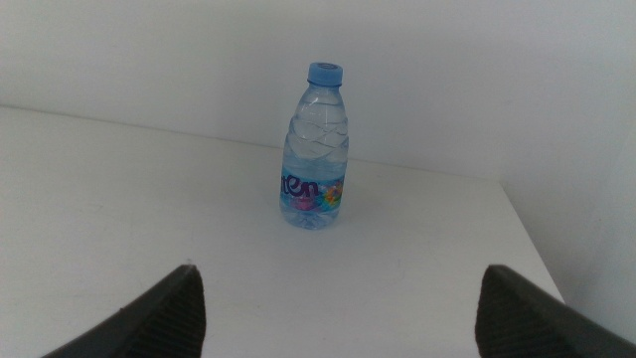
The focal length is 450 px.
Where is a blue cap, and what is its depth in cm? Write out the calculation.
Position in the image: (325, 73)
Opposite edges: (308, 72), (341, 76)
Size in the image = sqrt((341 - 308)^2 + (76 - 72)^2) = 33 px
True size ≈ 3.0 cm
Distance from the camera = focal length * true size / size in the image = 450 * 3.0 / 33 = 40.9 cm
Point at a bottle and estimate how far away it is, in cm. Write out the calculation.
Position in the image: (316, 140)
Opposite edges: (308, 228), (324, 62)
Size in the image = sqrt((324 - 308)^2 + (228 - 62)^2) = 167 px
True size ≈ 16.7 cm
Distance from the camera = focal length * true size / size in the image = 450 * 16.7 / 167 = 45.0 cm
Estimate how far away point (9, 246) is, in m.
0.384
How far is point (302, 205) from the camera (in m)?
0.452
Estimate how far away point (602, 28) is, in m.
0.542
